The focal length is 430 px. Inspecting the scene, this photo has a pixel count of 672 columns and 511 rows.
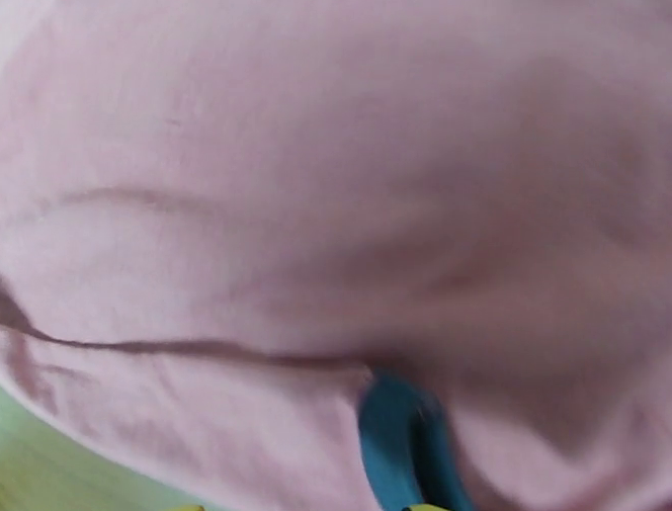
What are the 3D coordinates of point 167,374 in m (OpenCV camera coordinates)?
(-0.063, 0.044, 0.145)

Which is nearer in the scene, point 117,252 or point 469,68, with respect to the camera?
point 469,68

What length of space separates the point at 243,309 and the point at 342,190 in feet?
0.161

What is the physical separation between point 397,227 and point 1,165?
203 millimetres

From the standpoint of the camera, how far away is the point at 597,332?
0.347 feet

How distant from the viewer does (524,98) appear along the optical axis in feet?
0.348

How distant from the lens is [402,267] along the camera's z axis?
0.394 feet

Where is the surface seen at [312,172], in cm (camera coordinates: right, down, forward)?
(-0.7, -2.5, 12.4)

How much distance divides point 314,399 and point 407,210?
6.5 cm

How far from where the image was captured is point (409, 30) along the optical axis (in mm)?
112

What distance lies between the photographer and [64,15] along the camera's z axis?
14.8cm

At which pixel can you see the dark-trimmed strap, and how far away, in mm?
[406, 441], 114 mm

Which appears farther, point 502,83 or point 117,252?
point 117,252

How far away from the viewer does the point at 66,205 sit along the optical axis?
15.3cm

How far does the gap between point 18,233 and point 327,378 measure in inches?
6.54

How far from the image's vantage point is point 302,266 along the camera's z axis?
0.128m

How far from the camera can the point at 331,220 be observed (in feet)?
0.408

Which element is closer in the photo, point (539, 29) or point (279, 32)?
point (539, 29)
